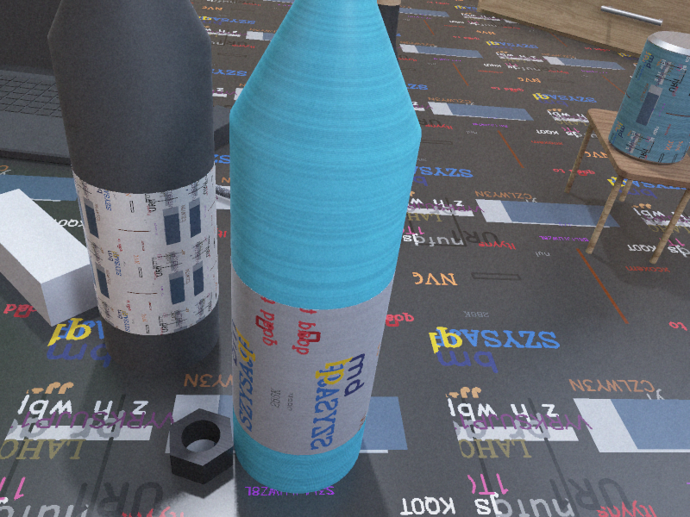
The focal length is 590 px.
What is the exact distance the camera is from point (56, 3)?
32.11 inches

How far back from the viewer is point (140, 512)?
353mm

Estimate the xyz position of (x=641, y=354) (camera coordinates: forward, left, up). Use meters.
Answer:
(0.512, -0.257, -0.084)

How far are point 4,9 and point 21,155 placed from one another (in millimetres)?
297

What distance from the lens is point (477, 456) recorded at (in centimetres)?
41.0

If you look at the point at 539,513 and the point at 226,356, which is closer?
the point at 539,513

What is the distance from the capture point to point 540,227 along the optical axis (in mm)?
668

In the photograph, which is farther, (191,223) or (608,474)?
(608,474)

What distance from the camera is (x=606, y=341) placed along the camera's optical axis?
0.52m

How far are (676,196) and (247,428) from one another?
664 mm

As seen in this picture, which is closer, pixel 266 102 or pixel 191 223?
pixel 266 102

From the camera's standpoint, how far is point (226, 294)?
0.52m

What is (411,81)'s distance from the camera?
1017 millimetres

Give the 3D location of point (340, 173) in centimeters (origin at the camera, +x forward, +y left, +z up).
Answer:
(23.9, 0.2, 3.4)

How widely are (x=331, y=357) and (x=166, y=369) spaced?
0.19 metres

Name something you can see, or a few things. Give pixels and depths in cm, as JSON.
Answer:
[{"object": "nut", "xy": [197, 431], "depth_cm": 39.1}, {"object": "can", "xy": [656, 103], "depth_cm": 54.9}, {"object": "block", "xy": [43, 260], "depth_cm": 46.2}]

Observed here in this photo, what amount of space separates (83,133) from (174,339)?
161mm

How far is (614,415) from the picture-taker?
1.485 feet
